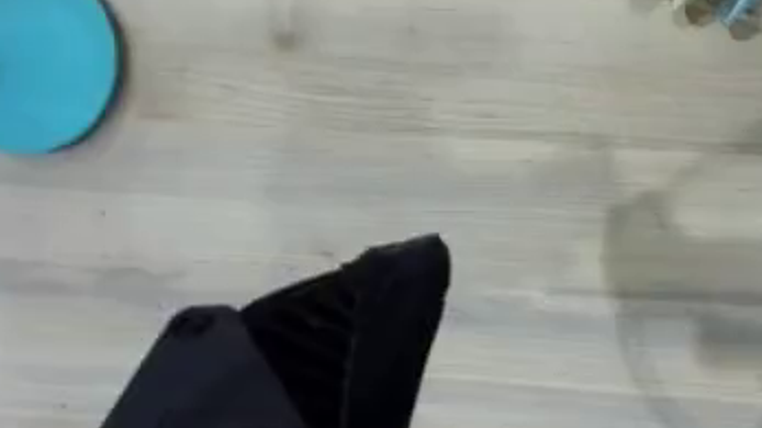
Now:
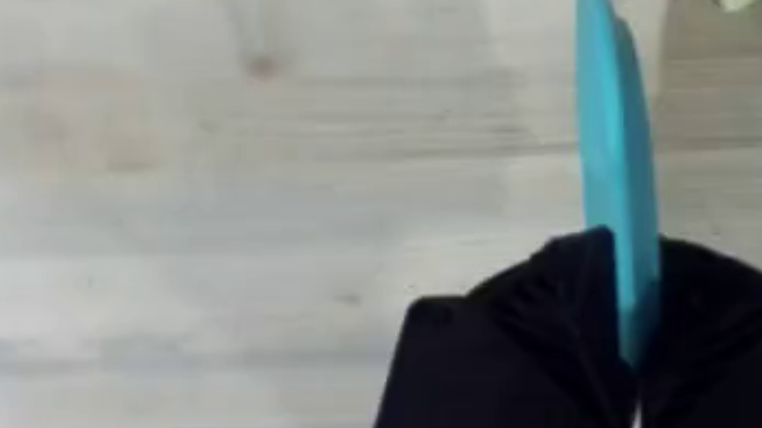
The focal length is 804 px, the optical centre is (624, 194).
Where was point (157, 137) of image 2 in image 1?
[187, 93]
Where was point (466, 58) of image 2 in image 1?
[457, 50]
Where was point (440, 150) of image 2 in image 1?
[424, 127]
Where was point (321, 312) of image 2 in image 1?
[298, 264]
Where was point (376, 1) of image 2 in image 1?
out of view
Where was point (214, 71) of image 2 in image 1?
[246, 42]
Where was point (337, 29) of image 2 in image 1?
[353, 17]
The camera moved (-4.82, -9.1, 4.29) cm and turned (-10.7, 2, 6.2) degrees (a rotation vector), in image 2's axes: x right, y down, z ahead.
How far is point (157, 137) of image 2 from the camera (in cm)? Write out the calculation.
Same point in image 1: (187, 93)
Lens distortion: small
Corrected for the turn = (187, 93) rotated by (10.7, -2, -6.2) degrees = (115, -15)
Parallax in y = -15 - 137 = -152 px
Pixels from centre = -15 - 194 = -209 px
Depth = (focal length * move down - pixels from centre * move ahead) / parallax = (804 * (-9.1) - (-209) * 4.29) / (-152) = (-7316.4 - (-896.61)) / (-152) = -6419.79 / (-152) = 42.2 cm
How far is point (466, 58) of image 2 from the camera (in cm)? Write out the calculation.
Same point in image 1: (457, 50)
Lens distortion: small
Corrected for the turn = (457, 50) rotated by (10.7, -2, -6.2) degrees = (394, -92)
Parallax in y = -92 - 58 = -150 px
Pixels from centre = -92 - 194 = -286 px
Depth = (focal length * move down - pixels from centre * move ahead) / parallax = (804 * (-9.1) - (-286) * 4.29) / (-150) = (-7316.4 - (-1226.94)) / (-150) = -6089.46 / (-150) = 40.6 cm
